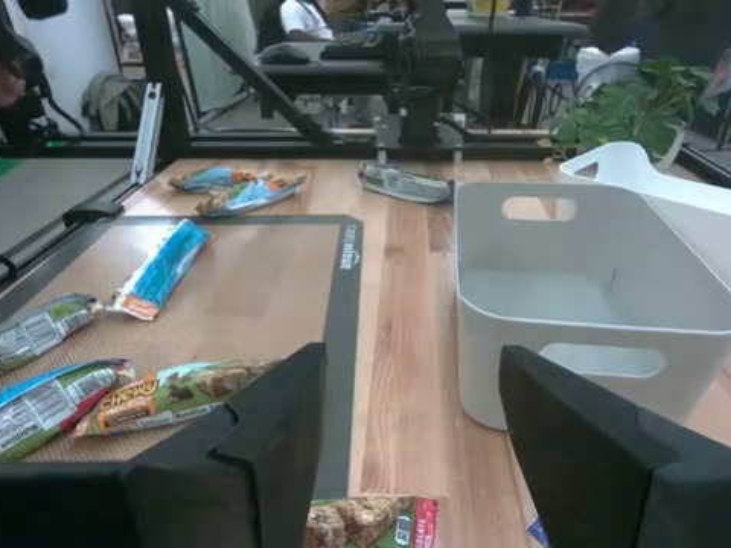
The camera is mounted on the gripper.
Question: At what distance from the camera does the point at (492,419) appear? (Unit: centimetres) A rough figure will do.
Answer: Approximately 28cm

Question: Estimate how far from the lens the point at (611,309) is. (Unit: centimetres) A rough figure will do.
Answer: Approximately 38cm

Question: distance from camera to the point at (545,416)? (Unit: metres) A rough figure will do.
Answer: Approximately 0.08m

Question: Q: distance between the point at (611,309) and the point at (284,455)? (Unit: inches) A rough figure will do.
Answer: Approximately 15in

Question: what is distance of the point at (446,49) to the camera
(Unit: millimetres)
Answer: Approximately 635mm

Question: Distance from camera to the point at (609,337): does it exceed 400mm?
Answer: No

